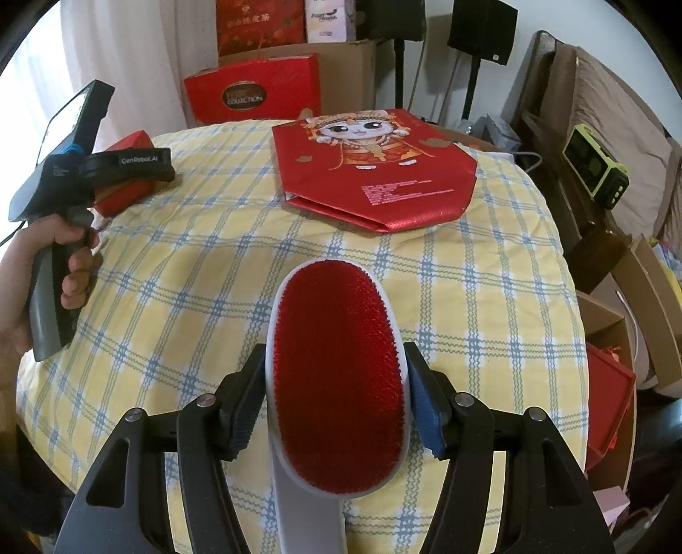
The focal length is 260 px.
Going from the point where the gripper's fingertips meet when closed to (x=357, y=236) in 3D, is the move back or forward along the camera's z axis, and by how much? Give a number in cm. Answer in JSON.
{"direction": "forward", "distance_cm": 3.8}

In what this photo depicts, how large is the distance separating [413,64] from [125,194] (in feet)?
3.11

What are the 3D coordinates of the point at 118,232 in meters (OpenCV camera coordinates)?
(-0.205, -0.048, 0.183)

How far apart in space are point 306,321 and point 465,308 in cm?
9.3

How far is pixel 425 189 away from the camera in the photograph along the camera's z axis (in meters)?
0.15

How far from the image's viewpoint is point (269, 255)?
160 millimetres

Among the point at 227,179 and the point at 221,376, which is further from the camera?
the point at 227,179

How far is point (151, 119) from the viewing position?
34.9 cm

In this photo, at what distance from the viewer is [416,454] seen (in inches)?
3.78

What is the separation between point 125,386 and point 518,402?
222 mm

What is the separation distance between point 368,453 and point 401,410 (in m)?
0.02

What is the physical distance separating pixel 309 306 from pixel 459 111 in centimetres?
100.8

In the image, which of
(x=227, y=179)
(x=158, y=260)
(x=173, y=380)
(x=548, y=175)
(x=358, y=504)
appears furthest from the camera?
(x=548, y=175)

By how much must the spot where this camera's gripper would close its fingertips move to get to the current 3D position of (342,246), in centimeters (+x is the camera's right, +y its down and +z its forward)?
(0.4, -5.9, 3.3)

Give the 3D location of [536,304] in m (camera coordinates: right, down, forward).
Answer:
(0.134, 0.014, 0.136)

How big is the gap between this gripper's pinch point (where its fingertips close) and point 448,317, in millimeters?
65

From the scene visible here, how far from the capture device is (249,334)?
5.16 inches

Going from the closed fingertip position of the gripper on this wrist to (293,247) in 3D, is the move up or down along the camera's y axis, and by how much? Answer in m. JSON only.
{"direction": "up", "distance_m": 0.059}

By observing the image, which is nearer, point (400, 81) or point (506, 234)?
point (506, 234)

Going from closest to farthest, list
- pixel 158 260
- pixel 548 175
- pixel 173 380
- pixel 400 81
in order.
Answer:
pixel 173 380 < pixel 158 260 < pixel 548 175 < pixel 400 81

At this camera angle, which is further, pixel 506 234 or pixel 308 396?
pixel 506 234

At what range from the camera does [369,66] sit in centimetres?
49.8

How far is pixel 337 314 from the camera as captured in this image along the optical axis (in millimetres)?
105

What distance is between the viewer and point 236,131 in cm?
27.6

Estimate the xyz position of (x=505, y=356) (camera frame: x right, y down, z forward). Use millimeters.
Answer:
(95, 41, 120)

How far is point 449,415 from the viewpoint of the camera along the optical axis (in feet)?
0.22

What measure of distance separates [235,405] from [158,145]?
41.4cm
